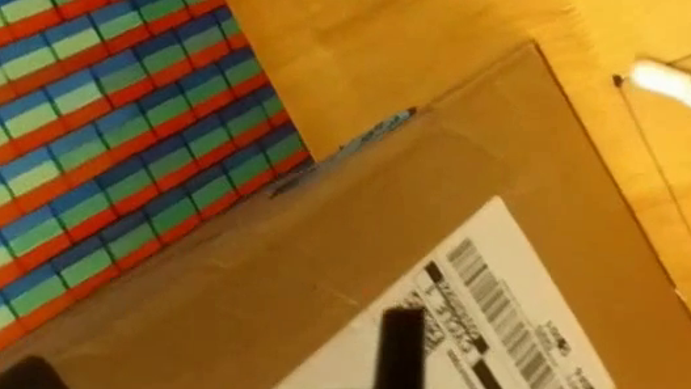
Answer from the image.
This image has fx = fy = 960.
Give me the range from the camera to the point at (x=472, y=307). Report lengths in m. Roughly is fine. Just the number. 0.38
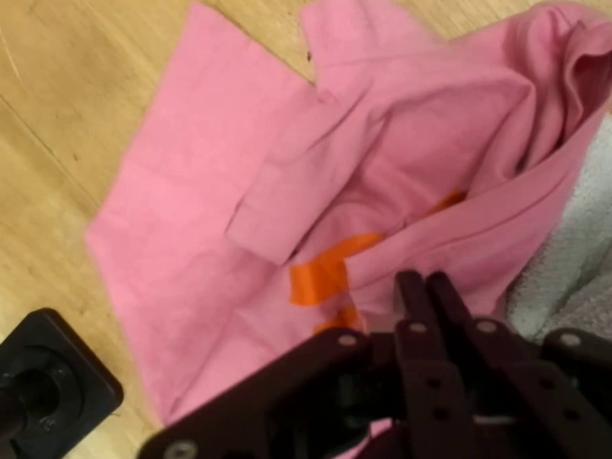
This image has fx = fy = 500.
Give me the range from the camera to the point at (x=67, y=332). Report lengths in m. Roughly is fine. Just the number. 0.31
